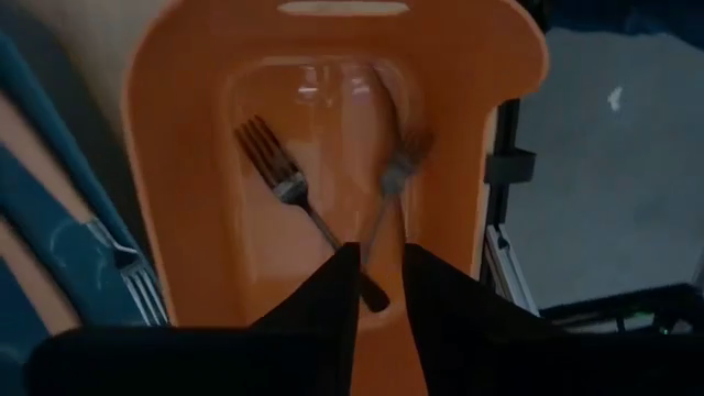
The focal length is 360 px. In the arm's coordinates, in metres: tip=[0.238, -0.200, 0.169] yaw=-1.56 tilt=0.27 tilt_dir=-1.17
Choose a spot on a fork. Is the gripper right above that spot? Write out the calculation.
Fork: at (279, 171)
Spot straight below the gripper: (311, 171)
Offset right in the picture ≈ -0.024 m
Offset up in the picture ≈ 0.002 m
Picture right, in the arm's axes = (cos(yaw), sin(yaw)) = (cos(-1.56), sin(-1.56)) = (0.011, -1.000)
Picture up, in the arm's axes = (-sin(yaw), cos(yaw)) = (1.000, 0.011)
Move = offset right * picture right + offset up * picture up = -0.024 * (0.011, -1.000) + 0.002 * (1.000, 0.011) = (0.002, 0.024) m
Target = tip + move = (0.238, -0.200) + (0.002, 0.024) = (0.240, -0.176) m
Length of the move = sqrt(0.002^2 + 0.024^2) = 0.024 m
Lined up (within 0.02 m)? 0.024 >= 0.02, so no
